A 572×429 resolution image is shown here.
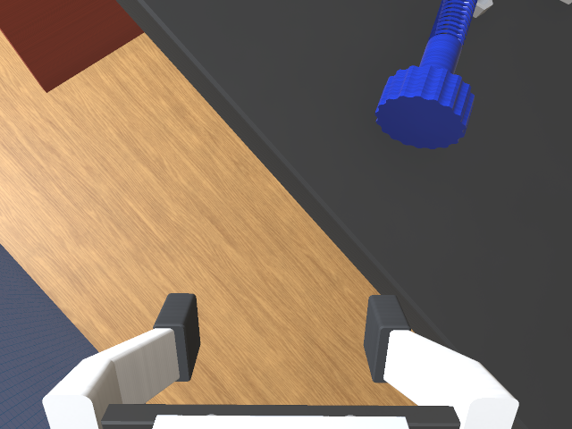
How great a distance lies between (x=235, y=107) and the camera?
221 mm

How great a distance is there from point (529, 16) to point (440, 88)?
154 mm

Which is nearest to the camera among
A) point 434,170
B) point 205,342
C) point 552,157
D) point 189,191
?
point 434,170

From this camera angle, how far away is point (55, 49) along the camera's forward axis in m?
0.964

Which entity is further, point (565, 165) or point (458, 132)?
point (565, 165)

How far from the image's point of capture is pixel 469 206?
0.791 feet

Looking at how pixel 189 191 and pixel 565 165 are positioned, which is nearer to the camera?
pixel 565 165

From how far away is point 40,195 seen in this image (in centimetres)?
101.4

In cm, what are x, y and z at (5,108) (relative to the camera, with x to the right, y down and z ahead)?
(-72.6, -27.4, 103.6)

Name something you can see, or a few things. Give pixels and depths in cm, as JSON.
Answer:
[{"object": "bolt", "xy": [429, 91], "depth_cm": 19.6}, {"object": "nut", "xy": [482, 7], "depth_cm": 26.3}]

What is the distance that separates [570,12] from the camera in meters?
0.294

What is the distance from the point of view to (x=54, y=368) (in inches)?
27.19

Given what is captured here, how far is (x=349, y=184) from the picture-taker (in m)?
0.226

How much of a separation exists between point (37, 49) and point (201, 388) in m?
0.901

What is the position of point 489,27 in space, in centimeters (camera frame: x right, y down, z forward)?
(13.9, -12.8, 27.3)

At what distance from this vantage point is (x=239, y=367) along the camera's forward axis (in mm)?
1042

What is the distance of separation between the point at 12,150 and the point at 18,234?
219mm

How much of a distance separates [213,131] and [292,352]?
65.6cm
